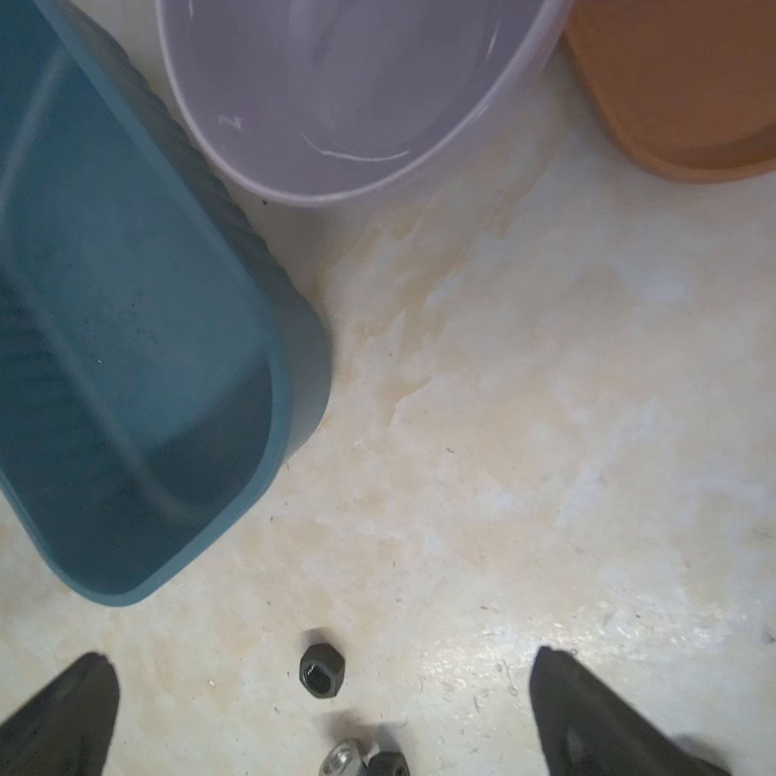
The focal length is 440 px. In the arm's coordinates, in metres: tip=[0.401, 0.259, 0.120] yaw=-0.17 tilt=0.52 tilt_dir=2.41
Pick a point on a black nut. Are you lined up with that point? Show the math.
Black nut: pixel (323, 663)
Where the gripper would land: (435, 491)
Offset right in the image: about -0.048 m
Offset up in the image: about -0.087 m
Image right, in the arm's axes = (cos(yaw), sin(yaw)) = (cos(-0.17), sin(-0.17)) = (0.986, -0.169)
Image up, in the arm's axes = (-sin(yaw), cos(yaw)) = (0.169, 0.986)
Move = offset right * image right + offset up * image up = -0.048 * (0.986, -0.169) + (-0.087) * (0.169, 0.986) = (-0.062, -0.078) m
Target = tip + move = (0.401, 0.259) + (-0.062, -0.078) = (0.339, 0.181) m
Distance to move = sqrt((-0.062)^2 + (-0.078)^2) = 0.100 m
Lined up (within 0.02 m)? 0.100 >= 0.02, so no
